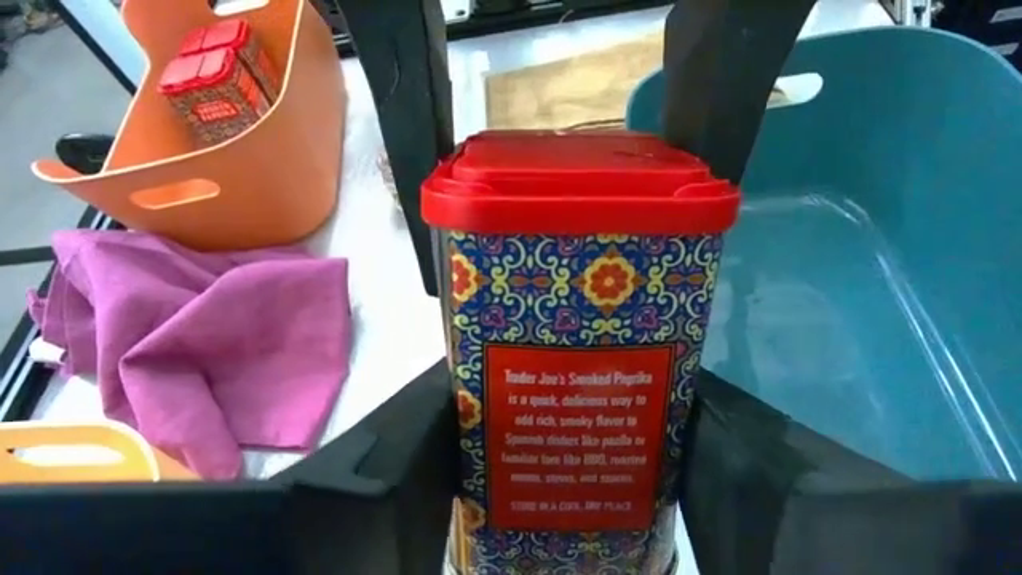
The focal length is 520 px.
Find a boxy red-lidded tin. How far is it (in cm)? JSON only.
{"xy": [580, 221], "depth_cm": 6.8}
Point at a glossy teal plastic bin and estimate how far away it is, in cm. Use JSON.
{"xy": [867, 320], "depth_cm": 31.7}
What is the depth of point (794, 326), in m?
0.324
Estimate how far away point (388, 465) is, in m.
0.063
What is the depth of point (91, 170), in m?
0.518
